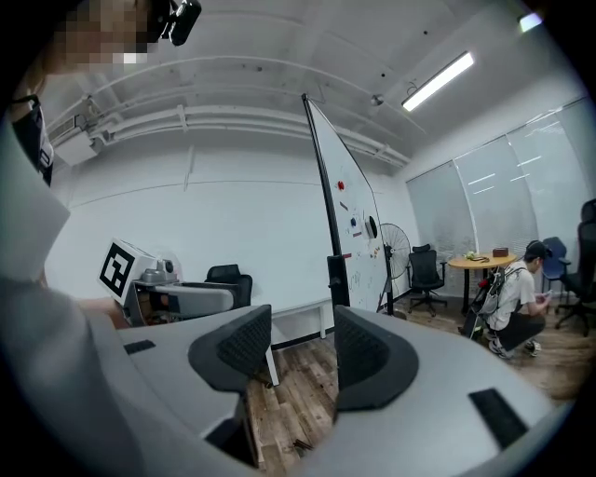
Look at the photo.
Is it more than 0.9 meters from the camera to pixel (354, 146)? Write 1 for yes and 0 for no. 1
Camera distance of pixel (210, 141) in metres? 1.65
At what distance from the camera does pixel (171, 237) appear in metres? 1.31
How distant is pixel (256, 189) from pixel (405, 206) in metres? 3.12
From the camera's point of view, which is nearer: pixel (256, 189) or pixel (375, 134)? pixel (256, 189)
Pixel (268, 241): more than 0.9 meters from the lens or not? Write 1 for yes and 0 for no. 1
